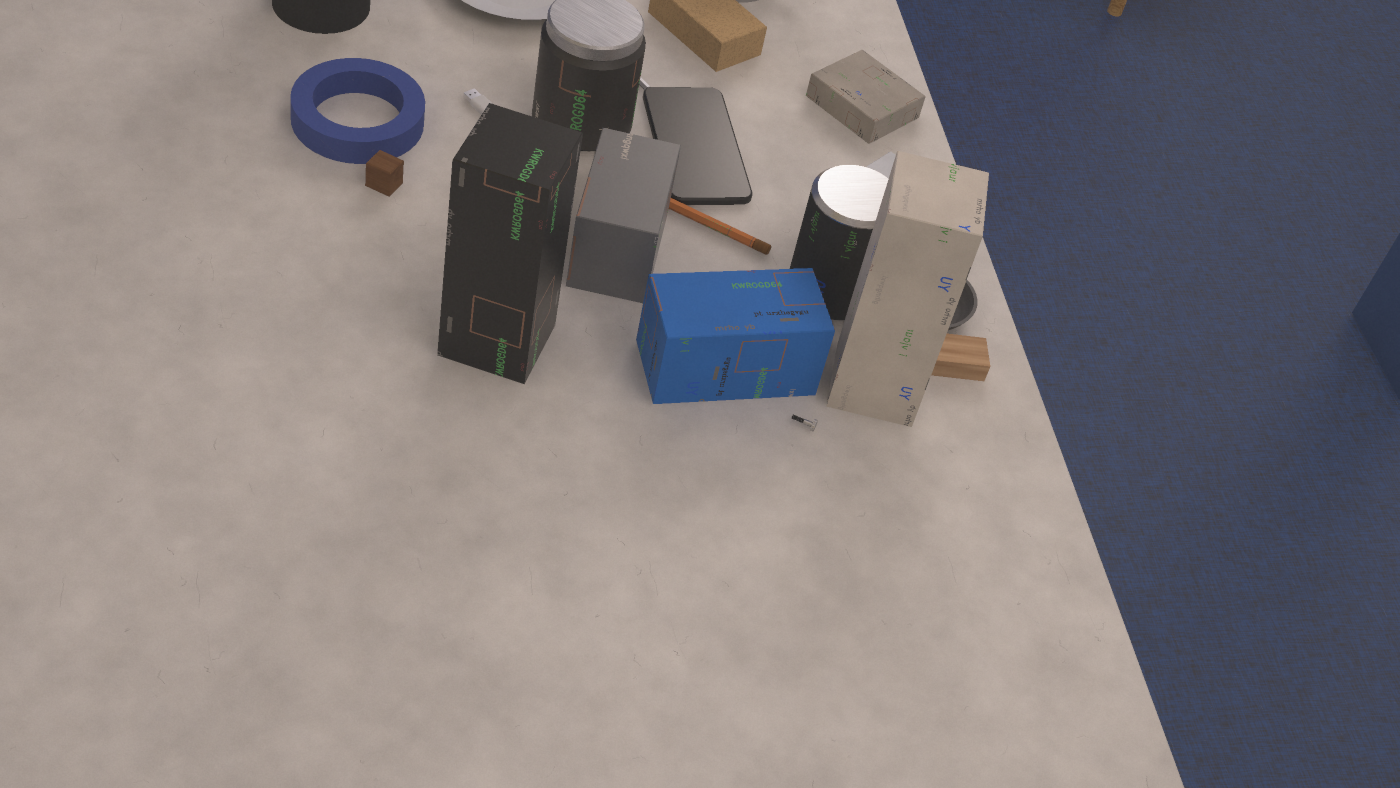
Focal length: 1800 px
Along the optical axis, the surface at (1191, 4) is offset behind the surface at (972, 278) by 1.94 m.
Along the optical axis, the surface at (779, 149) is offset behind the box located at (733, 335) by 0.27 m.
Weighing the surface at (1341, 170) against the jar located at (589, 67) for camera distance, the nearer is the jar located at (589, 67).
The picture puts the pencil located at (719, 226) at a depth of 1.51 m.
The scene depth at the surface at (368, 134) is 1.49 m.
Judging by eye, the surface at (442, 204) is 1.48 m from the camera.
